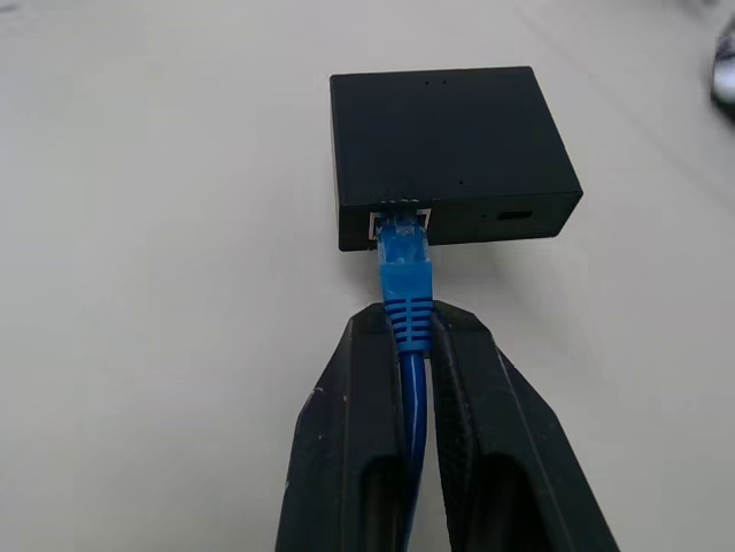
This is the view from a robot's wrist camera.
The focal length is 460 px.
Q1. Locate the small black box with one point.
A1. (448, 138)

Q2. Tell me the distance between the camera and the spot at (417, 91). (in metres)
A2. 0.116m.

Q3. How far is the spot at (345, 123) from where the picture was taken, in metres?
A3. 0.111m.

